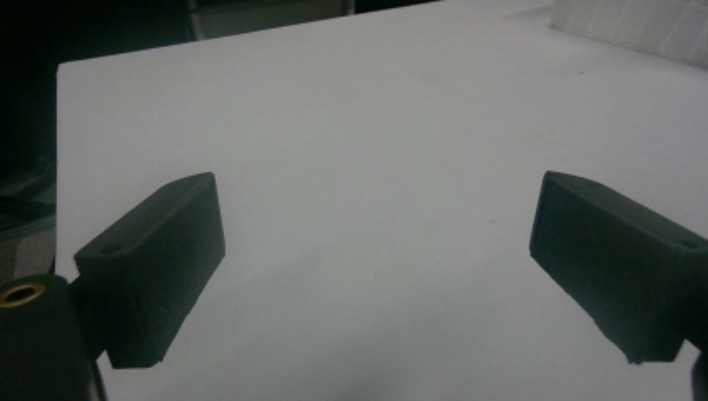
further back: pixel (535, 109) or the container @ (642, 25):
The container @ (642, 25).
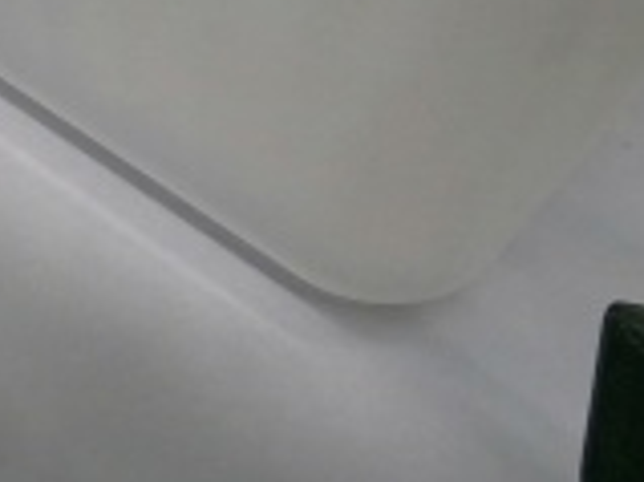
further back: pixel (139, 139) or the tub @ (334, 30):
Pixel (139, 139).
